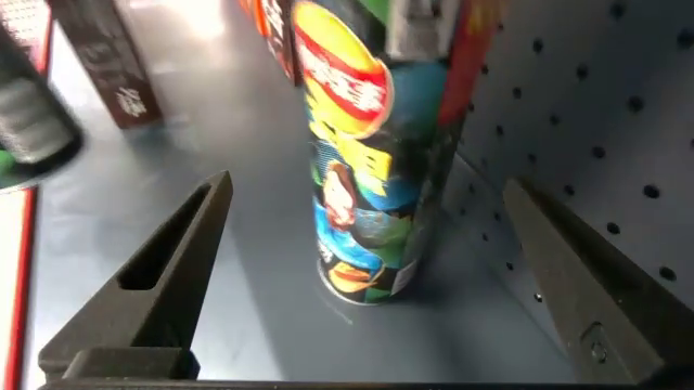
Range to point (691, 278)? The photo places point (691, 278) at a depth of 0.138 m.
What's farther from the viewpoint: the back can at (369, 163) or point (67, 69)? Of the back can at (369, 163) and point (67, 69), the one sitting further away is point (67, 69).
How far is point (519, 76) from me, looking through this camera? The estimated depth of point (519, 76) from the camera is 0.181 m.
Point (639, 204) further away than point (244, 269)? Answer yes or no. No.
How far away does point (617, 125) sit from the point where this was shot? The z-distance from the camera to point (617, 125) is 0.145 m.
